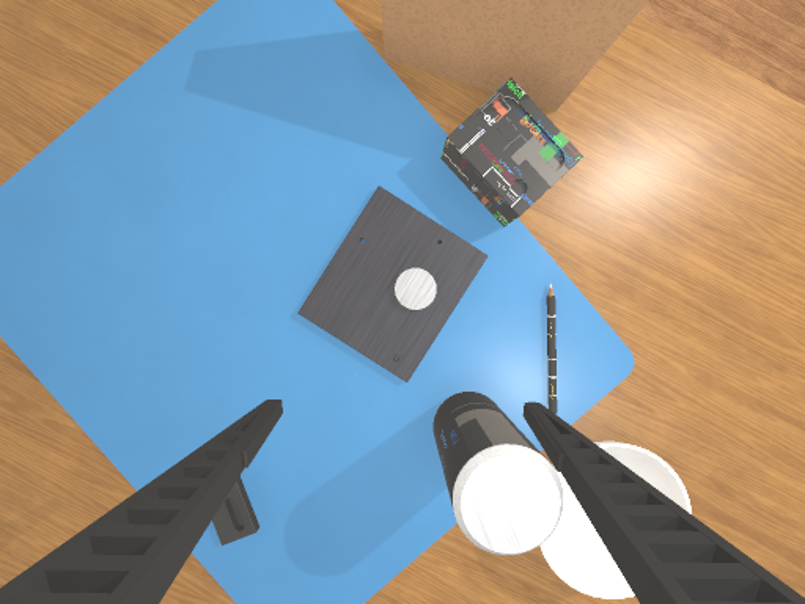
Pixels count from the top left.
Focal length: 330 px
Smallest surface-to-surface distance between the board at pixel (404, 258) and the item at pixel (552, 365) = 64 mm
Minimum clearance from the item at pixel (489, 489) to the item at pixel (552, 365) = 43 mm
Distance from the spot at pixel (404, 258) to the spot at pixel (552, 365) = 168 mm
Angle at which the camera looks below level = 89 deg
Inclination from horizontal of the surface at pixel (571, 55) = 90 deg
